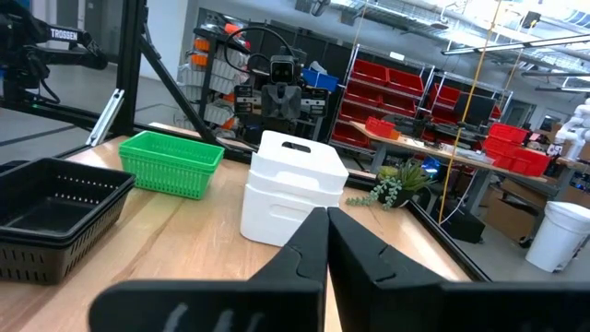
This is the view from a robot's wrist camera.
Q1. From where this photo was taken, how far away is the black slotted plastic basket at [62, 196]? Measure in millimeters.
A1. 372 mm, roughly.

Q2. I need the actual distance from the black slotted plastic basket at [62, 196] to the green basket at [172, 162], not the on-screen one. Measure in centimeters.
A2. Around 14.3 cm.

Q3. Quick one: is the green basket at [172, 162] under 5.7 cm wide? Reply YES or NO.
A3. NO

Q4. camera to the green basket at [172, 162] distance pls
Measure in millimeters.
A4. 458 mm or so.

